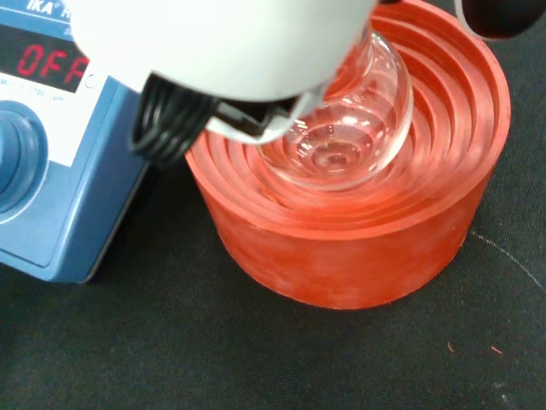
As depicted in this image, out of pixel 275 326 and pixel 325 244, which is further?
pixel 275 326

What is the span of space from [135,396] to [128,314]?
27 millimetres

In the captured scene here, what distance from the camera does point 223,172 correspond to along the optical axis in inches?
5.94

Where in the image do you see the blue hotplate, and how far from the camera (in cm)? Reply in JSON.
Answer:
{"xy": [34, 196], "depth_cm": 16.4}

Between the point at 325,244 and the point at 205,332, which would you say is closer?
the point at 325,244

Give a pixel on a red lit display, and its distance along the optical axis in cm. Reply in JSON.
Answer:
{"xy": [43, 62], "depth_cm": 17.3}

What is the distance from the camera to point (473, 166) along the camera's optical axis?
0.139 m

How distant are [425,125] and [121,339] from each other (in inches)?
4.71

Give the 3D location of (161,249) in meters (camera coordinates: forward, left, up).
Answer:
(0.186, 0.040, -0.016)

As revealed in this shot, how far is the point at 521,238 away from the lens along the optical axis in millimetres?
174

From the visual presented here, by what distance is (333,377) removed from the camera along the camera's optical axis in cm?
15.7

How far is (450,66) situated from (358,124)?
3.8cm

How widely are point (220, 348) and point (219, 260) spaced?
31 millimetres

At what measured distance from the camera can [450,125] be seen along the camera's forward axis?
157 millimetres

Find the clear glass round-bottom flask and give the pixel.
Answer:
(345, 127)

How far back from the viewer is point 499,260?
0.171 m

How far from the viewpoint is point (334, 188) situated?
0.509 feet

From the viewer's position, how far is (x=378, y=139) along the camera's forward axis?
6.01 inches

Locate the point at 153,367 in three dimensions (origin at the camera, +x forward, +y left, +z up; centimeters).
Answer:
(16.5, 3.8, -5.1)

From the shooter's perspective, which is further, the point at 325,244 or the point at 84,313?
the point at 84,313

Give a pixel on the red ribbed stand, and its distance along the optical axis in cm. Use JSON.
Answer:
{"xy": [358, 222], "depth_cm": 13.6}
